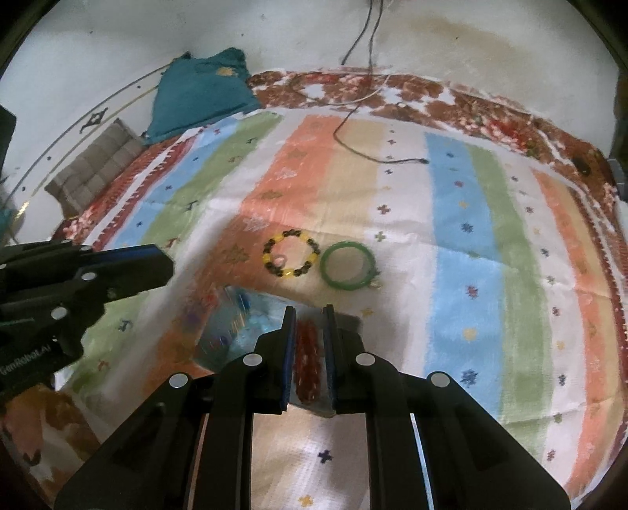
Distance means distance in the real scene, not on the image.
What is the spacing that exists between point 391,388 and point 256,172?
1.509 ft

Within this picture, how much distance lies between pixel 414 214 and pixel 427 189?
0.077 metres

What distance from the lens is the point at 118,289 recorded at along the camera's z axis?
7.8 cm

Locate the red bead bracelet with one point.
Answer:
[307, 353]

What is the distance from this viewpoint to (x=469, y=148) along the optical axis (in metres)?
0.475

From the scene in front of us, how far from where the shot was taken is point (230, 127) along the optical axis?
1.914ft

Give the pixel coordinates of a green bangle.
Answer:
(347, 265)

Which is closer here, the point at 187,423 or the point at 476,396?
the point at 187,423

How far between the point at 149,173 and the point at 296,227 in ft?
1.565

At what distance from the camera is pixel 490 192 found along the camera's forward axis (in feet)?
1.251

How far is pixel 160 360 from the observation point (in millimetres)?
240

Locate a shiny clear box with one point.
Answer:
(236, 322)

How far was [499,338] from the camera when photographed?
230 millimetres

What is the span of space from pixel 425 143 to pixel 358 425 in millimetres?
565

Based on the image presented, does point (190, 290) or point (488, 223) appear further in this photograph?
point (488, 223)

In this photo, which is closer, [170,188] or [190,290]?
[190,290]

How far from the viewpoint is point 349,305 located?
28.5 cm

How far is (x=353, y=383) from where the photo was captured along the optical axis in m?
0.071

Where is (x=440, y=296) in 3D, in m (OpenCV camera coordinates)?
(0.160, 0.050, 0.272)

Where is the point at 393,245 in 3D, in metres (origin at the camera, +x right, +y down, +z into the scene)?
(0.111, -0.016, 0.323)
